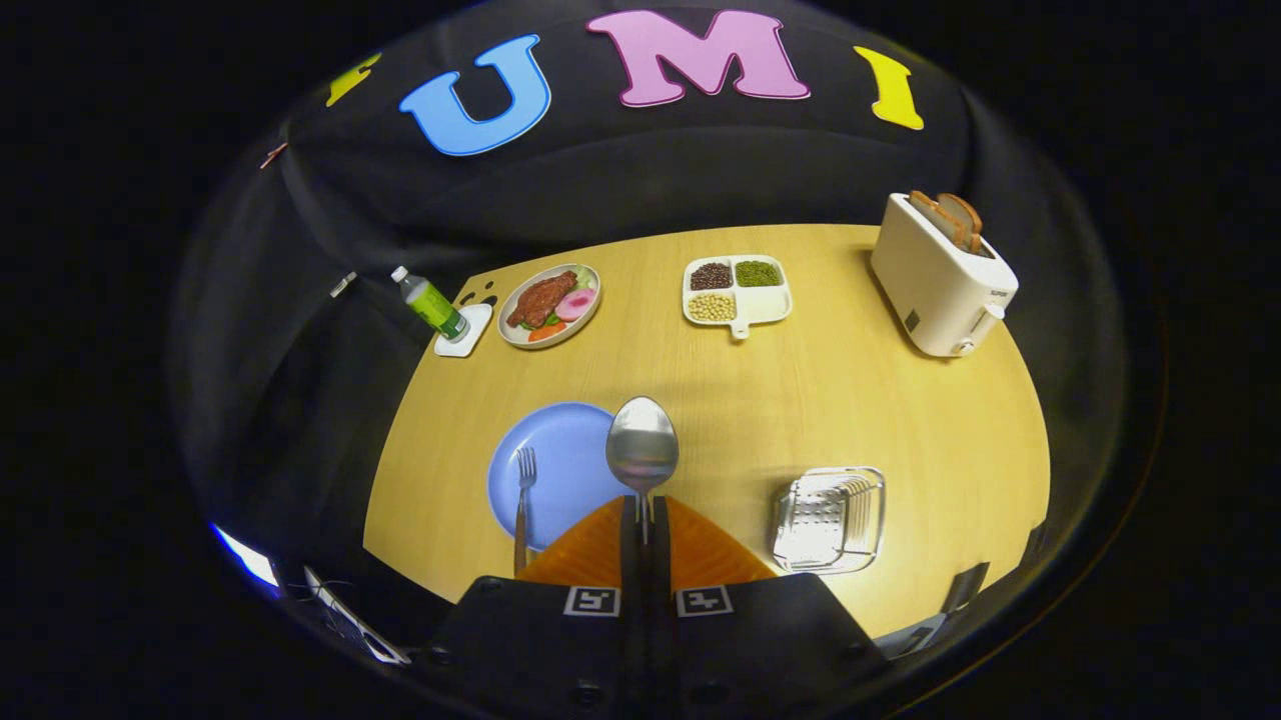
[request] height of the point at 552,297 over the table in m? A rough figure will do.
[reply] Roughly 0.03 m.
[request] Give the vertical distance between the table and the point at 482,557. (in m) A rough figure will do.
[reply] Roughly 0.00 m.
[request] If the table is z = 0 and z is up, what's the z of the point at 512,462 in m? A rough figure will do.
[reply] Roughly 0.02 m.
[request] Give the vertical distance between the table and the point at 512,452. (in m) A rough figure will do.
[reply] Roughly 0.02 m.
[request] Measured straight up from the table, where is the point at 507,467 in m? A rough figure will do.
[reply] Roughly 0.02 m.
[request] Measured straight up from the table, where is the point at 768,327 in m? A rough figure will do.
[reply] Roughly 0.00 m.
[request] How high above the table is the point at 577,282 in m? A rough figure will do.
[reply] Roughly 0.02 m.
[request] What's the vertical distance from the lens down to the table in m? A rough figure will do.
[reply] Roughly 0.35 m.
